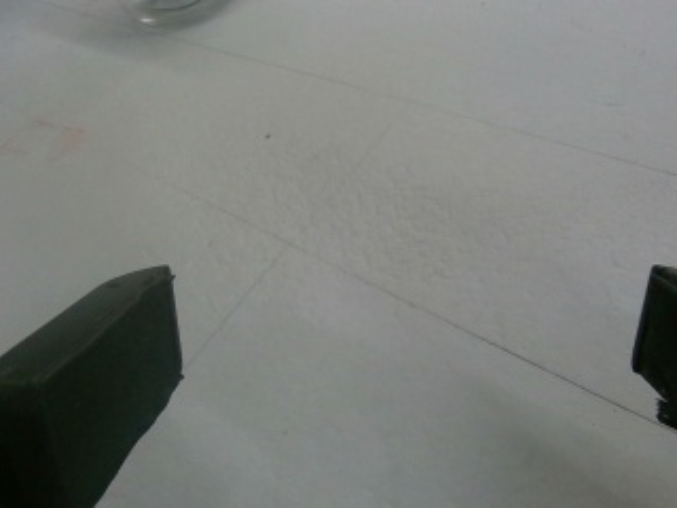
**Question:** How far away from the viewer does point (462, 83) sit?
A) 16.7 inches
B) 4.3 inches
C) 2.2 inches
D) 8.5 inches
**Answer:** D)

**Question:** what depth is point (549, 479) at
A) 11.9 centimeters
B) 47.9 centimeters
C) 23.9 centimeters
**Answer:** A)

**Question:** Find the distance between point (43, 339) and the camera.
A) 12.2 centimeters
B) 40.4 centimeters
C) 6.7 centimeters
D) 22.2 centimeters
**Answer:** C)

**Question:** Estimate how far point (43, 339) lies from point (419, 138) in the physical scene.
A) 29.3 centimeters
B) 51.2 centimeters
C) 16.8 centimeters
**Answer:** C)

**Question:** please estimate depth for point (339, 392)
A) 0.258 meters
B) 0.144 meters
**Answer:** B)

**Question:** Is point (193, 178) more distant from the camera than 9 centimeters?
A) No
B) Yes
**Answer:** B)

